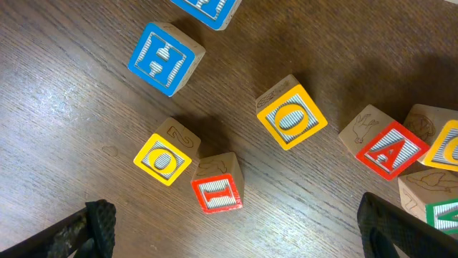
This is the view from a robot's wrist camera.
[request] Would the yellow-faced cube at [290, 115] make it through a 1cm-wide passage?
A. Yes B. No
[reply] B.
